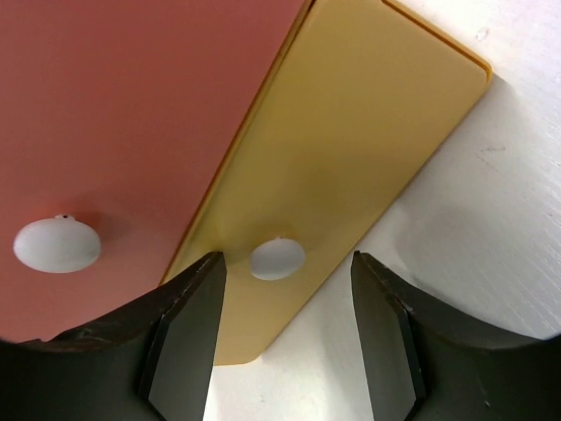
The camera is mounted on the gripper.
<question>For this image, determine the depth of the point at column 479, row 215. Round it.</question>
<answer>13cm</answer>
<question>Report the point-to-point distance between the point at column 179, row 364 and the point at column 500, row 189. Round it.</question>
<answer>11cm</answer>
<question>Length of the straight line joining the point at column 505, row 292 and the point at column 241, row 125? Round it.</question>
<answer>9cm</answer>
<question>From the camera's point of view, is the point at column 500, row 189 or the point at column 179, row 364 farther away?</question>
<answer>the point at column 500, row 189</answer>
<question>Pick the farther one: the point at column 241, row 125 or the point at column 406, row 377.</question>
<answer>the point at column 241, row 125</answer>
